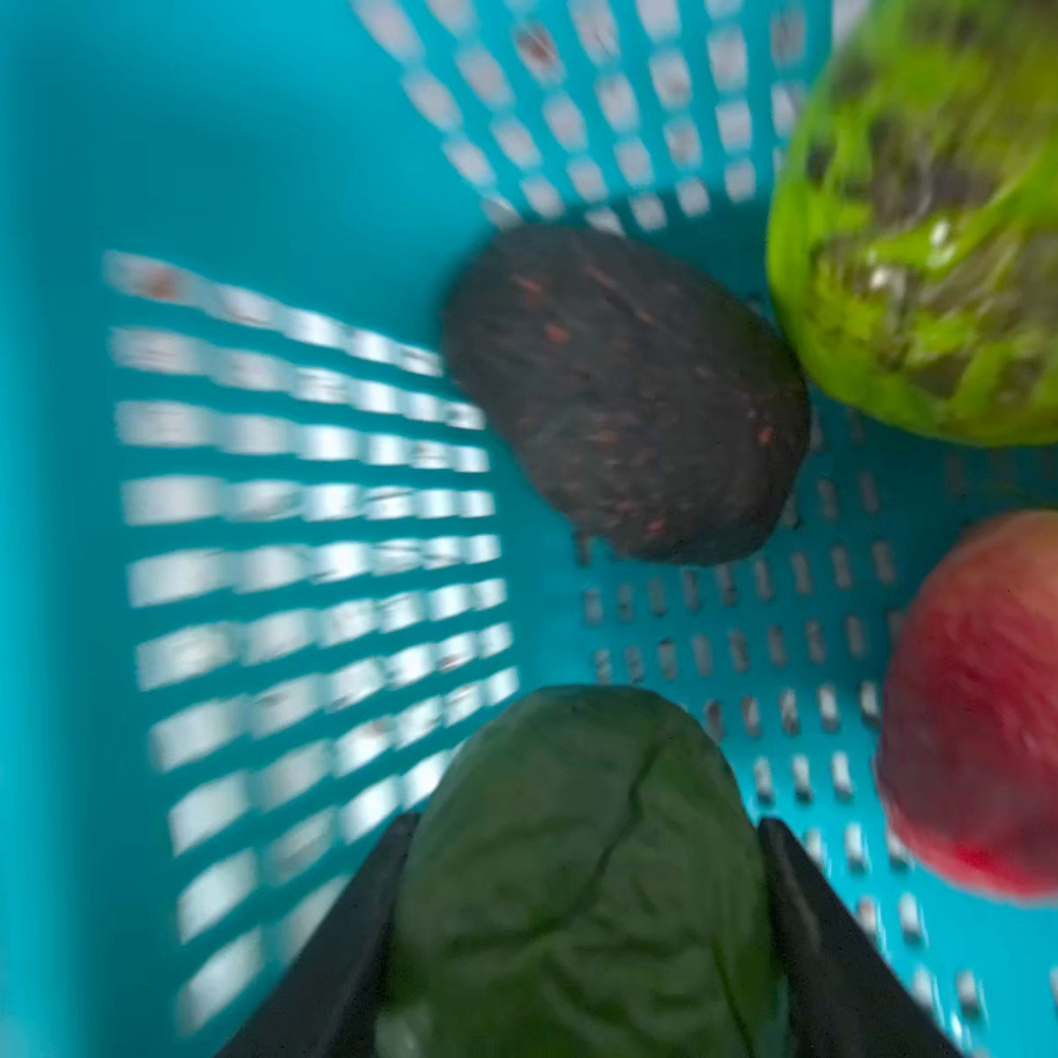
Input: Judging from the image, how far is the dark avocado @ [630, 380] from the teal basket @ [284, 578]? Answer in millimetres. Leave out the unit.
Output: 67
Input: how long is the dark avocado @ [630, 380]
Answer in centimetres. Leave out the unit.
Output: 8.1
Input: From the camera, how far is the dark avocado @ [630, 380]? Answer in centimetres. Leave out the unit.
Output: 10.7
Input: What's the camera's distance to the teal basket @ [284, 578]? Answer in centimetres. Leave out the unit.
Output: 9.8
